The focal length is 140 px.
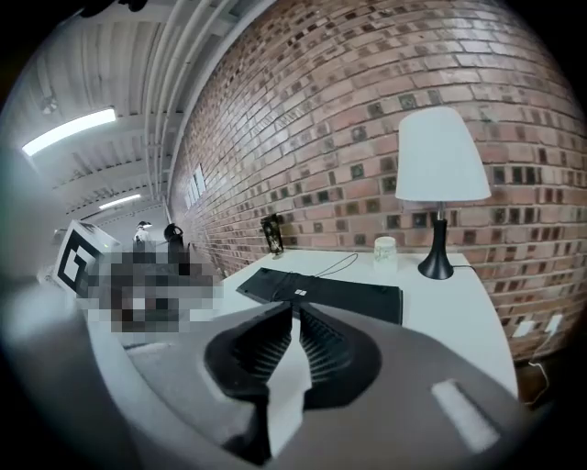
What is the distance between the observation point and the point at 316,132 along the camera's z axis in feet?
1.46

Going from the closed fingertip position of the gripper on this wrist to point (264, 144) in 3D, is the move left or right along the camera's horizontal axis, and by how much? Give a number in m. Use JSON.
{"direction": "left", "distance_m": 0.145}

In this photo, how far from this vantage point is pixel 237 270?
1302 millimetres

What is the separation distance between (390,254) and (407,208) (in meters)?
0.17

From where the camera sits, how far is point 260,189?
729mm

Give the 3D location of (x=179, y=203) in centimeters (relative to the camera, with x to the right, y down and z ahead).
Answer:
(-250.7, -65.3, 244.7)

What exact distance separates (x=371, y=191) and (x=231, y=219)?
38.75 inches

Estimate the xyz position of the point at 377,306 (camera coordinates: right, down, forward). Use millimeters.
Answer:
(152, 134, 217)

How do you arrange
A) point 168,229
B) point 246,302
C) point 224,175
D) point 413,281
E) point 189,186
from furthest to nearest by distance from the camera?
1. point 189,186
2. point 168,229
3. point 224,175
4. point 246,302
5. point 413,281

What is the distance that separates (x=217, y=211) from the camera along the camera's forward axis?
46.10 inches

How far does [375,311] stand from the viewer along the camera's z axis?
0.21m

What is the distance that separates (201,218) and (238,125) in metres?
1.31

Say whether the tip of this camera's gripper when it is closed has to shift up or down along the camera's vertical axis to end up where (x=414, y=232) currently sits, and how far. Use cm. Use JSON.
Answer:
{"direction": "up", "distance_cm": 5.6}

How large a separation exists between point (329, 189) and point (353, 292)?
0.37 metres

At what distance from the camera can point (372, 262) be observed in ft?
1.33

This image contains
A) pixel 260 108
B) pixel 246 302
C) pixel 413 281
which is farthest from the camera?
pixel 260 108

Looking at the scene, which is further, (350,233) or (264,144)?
(264,144)

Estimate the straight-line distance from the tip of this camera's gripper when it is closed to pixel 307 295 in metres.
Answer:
0.22

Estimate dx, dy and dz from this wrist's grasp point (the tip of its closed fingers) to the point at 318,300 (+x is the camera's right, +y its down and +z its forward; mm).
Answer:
(57, 91, 172)

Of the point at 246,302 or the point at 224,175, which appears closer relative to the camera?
the point at 246,302

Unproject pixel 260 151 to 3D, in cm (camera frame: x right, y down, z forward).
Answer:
(-17.6, -42.3, 63.7)

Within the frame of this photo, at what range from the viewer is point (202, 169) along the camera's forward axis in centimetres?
116.9

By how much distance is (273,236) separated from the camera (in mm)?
655

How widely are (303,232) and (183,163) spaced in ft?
7.15

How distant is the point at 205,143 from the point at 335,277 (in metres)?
1.45

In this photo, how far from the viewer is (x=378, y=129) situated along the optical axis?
32.8cm

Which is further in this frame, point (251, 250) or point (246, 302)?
point (251, 250)
